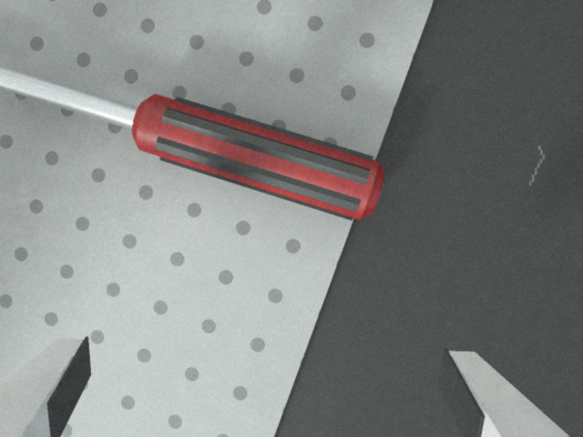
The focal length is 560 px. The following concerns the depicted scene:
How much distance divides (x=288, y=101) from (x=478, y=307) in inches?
3.67

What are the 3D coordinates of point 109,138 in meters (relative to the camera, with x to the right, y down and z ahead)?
(-0.063, -0.028, 0.192)

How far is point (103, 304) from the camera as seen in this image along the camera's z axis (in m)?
0.194

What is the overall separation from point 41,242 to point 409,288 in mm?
129

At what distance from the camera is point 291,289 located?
0.190 metres

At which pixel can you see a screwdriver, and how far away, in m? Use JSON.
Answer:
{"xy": [199, 137], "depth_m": 0.170}

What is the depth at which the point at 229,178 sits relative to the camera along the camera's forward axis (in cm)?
17.8

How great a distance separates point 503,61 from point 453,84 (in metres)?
0.017

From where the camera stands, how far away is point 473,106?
187 mm

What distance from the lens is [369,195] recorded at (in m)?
0.168

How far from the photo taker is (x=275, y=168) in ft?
0.556

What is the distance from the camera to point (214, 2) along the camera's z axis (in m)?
0.188

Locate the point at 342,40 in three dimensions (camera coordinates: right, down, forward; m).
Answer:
(0.017, -0.059, 0.186)

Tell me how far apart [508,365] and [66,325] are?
0.498 ft

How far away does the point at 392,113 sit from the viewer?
0.186 metres
